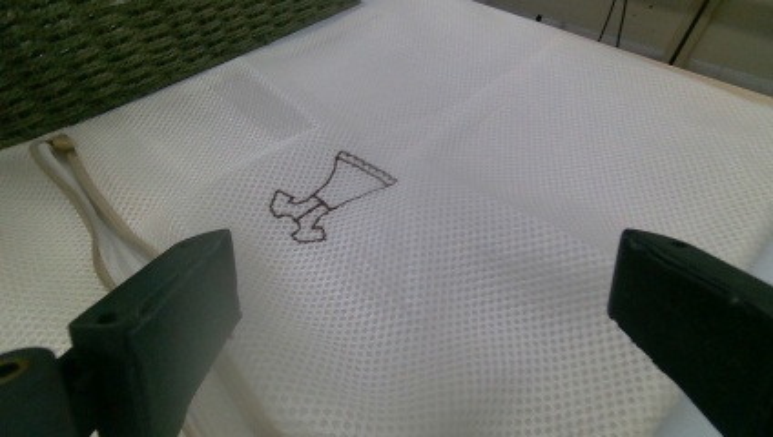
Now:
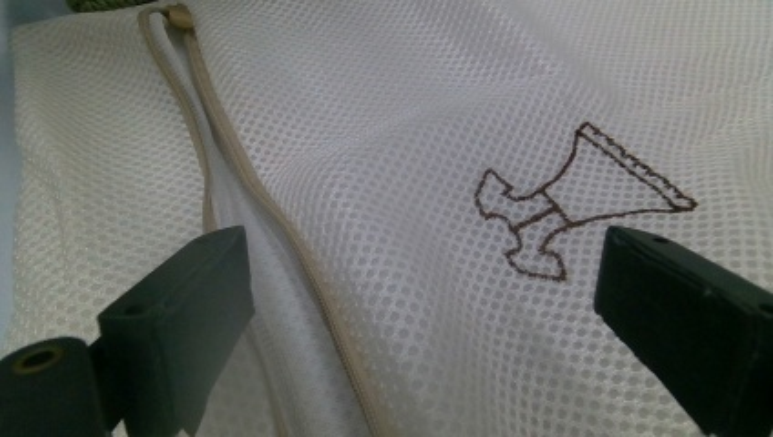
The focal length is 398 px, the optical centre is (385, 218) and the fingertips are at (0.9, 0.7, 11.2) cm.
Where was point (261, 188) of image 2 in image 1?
[133, 234]
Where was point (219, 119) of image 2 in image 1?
[99, 201]
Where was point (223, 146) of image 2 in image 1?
[104, 217]
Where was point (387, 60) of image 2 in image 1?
[214, 141]
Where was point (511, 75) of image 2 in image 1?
[294, 133]
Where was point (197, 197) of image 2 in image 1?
[88, 250]
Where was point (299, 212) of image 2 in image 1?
[157, 240]
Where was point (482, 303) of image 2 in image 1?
[274, 262]
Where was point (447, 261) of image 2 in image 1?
[250, 244]
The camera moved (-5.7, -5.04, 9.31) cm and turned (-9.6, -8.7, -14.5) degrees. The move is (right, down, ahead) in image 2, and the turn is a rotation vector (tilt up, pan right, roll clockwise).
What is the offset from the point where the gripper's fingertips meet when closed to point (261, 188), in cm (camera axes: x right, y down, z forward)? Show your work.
In image 1: (133, 234)
Lens distortion: small
With the camera's turn undone = (133, 234) rotated by (9.6, 8.7, 14.5) degrees = (218, 116)
Parallax in y = 116 − 188 = -72 px
Pixels from centre = 116 − 218 = -102 px
Depth = (focal length × move down − pixels from centre × move ahead) / parallax = (398 × (-5.04) − (-102) × 9.31) / (-72) = (-2005.92 − (-949.62)) / (-72) = -1056.3 / (-72) = 14.7 cm
Right of the camera = (x − centre x) × depth / focal length = (261 − 385) × 14.7 / 398 = -4.6 cm
Down from the camera = (y − centre y) × depth / focal length = (188 − 218) × 14.7 / 398 = -1.1 cm
From the fingertips = (right, down, depth) − fingertips = (-4.6, -1.1, 14.7) − (0.9, 0.7, 11.2) = (-5.5, -1.8, 3.5) cm
Between the fingers? no
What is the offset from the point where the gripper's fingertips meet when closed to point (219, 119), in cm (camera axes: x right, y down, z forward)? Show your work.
In image 1: (99, 201)
Lens distortion: small
With the camera's turn undone = (99, 201) rotated by (9.6, 8.7, 14.5) degrees = (194, 78)
Parallax in y = 78 − 119 = -41 px
Pixels from centre = 78 − 218 = -140 px
Depth = (focal length × move down − pixels from centre × move ahead) / parallax = (398 × (-5.04) − (-140) × 9.31) / (-41) = (-2005.92 − (-1303.4)) / (-41) = -702.52 / (-41) = 17.1 cm
Right of the camera = (x − centre x) × depth / focal length = (219 − 385) × 17.1 / 398 = -7.1 cm
Down from the camera = (y − centre y) × depth / focal length = (119 − 218) × 17.1 / 398 = -4.3 cm
From the fingertips = (right, down, depth) − fingertips = (-7.1, -4.3, 17.1) − (0.9, 0.7, 11.2) = (-8.0, -5.0, 5.9) cm
Between the fingers? no
